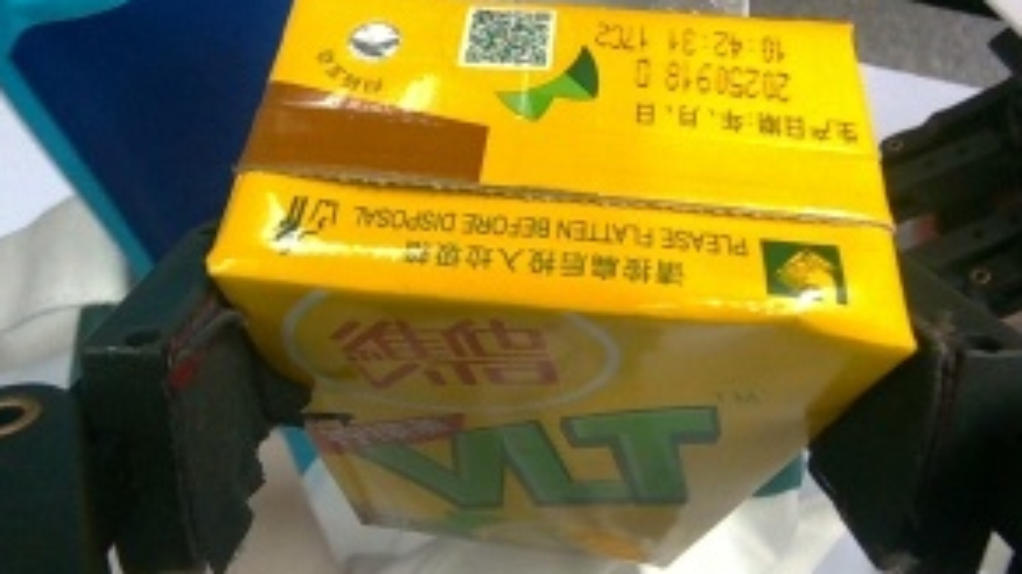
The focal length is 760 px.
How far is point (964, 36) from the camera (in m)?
1.29
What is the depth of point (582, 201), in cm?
7.7
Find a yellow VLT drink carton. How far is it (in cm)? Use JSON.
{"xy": [551, 253], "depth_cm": 7.5}
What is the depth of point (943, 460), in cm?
7.1
